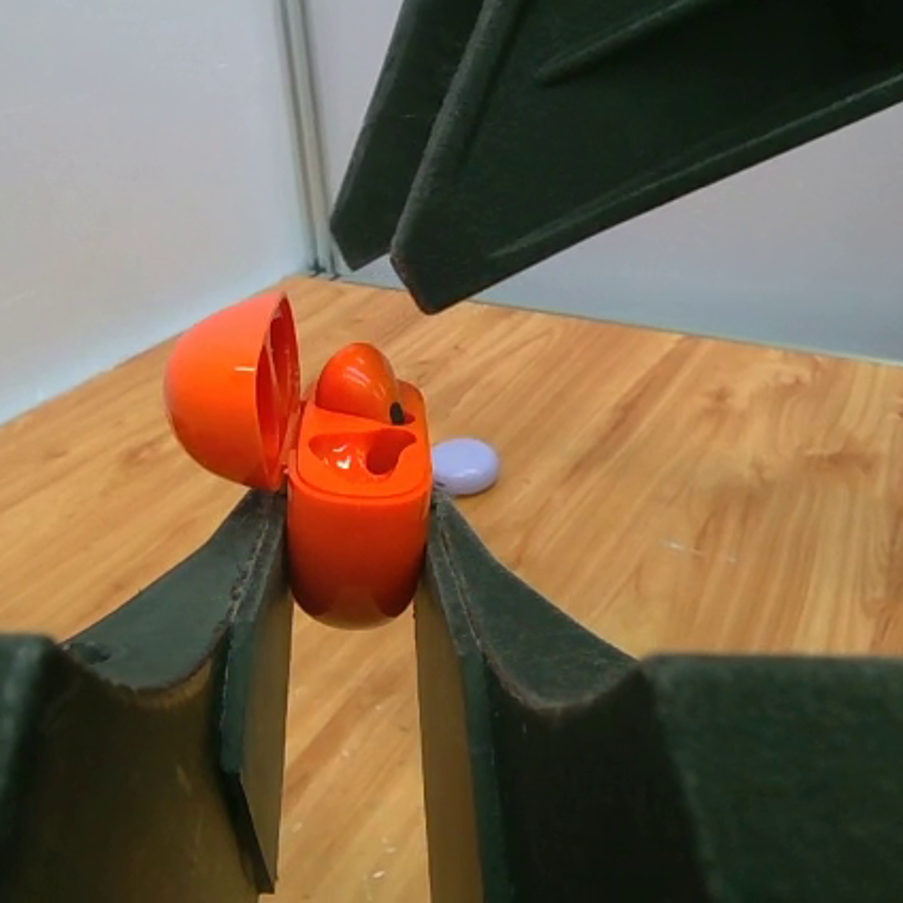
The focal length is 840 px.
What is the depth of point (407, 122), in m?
0.18
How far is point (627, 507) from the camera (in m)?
0.51
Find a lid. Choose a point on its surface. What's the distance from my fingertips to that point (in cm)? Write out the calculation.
Where the fingertips would meet: pixel (356, 503), depth ~ 14.9 cm
Lid: pixel (231, 380), depth ~ 11.1 cm
Ahead = object depth - fingertip depth = 11.1 - 14.9 = -3.8 cm
Right of the fingertips ~ -1.6 cm
Down from the fingertips ~ -2.1 cm
Straight-line distance = sqrt(ahead**2 + right**2 + down**2) = sqrt((-3.8)**2 + (-1.6)**2 + (-2.1)**2) = 4.6 cm
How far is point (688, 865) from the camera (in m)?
0.03
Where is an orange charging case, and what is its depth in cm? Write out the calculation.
Position in the image: (354, 475)
Opposite edges: (222, 311), (418, 579)
Size in the image = sqrt((418 - 222)**2 + (579 - 311)**2) = 332 px
True size ~ 4.8 cm
Depth = focal length * true size / size in the image = 840 * 4.8 / 332 = 12.1 cm
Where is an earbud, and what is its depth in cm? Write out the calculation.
Position in the image: (358, 386)
Opposite edges: (322, 370), (397, 388)
Size in the image = sqrt((397 - 322)**2 + (388 - 370)**2) = 77 px
True size ~ 1.2 cm
Depth = focal length * true size / size in the image = 840 * 1.2 / 77 = 13.1 cm
